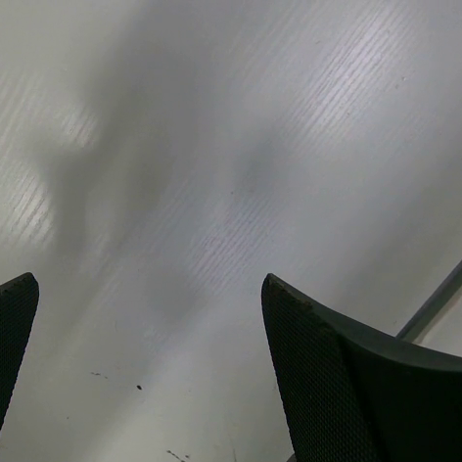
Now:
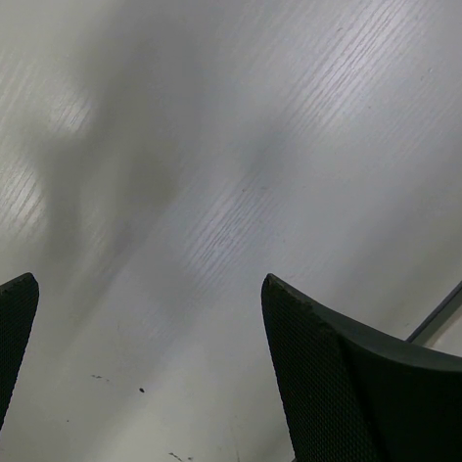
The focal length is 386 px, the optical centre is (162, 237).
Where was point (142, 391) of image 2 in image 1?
[139, 388]
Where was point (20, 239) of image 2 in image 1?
[22, 240]
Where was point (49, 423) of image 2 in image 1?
[50, 421]
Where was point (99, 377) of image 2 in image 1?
[98, 374]
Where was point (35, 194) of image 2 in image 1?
[37, 198]
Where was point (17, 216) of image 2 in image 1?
[19, 219]
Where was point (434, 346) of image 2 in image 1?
[423, 342]
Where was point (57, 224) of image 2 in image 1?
[57, 226]
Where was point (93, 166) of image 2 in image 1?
[91, 171]
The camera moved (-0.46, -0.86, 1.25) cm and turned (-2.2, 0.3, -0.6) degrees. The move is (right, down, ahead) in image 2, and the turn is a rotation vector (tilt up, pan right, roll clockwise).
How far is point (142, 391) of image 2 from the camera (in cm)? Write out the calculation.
Same point in image 1: (139, 388)
Lens distortion: small
With the camera's turn undone = (139, 388) rotated by (2.2, -0.3, 0.6) degrees = (136, 371)
Disparity in y = 371 - 391 = -20 px
Pixels from centre = 371 - 237 = 134 px
Depth = (focal length * move down - pixels from centre * move ahead) / disparity = (386 * (-0.86) - 134 * 1.25) / (-20) = (-331.96 - 167.5) / (-20) = -499.46 / (-20) = 25.0 cm
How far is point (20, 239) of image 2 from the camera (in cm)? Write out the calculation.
Same point in image 1: (22, 240)
Lens distortion: small
With the camera's turn undone = (22, 240) rotated by (2.2, -0.3, 0.6) degrees = (20, 224)
Disparity in y = 224 - 239 = -15 px
Pixels from centre = 224 - 237 = -13 px
Depth = (focal length * move down - pixels from centre * move ahead) / disparity = (386 * (-0.86) - (-13) * 1.25) / (-15) = (-331.96 - (-16.25)) / (-15) = -315.71 / (-15) = 21.0 cm
